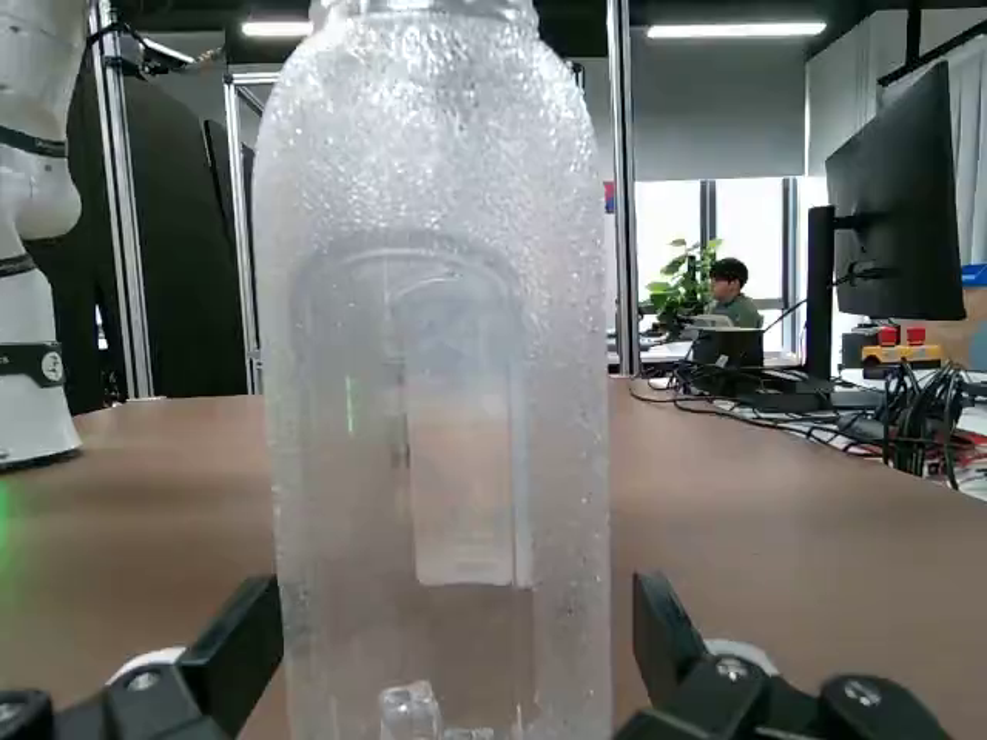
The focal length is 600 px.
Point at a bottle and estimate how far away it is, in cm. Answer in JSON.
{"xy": [429, 204], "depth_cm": 12.5}
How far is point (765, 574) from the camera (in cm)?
36.3
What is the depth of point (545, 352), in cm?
13.8
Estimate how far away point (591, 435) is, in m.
0.146
